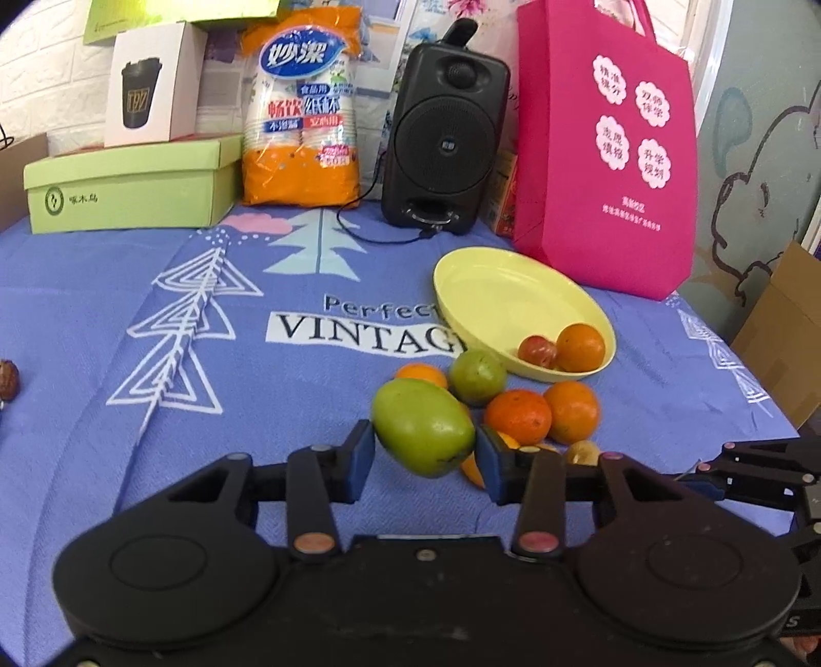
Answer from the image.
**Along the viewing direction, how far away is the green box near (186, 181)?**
roughly 31.4 cm

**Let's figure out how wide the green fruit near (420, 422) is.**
roughly 4.5 cm

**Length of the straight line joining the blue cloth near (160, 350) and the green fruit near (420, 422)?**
roughly 19.0 cm

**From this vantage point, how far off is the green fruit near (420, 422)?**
roughly 14.1 cm

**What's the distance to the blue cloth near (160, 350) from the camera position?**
roughly 21.4 cm

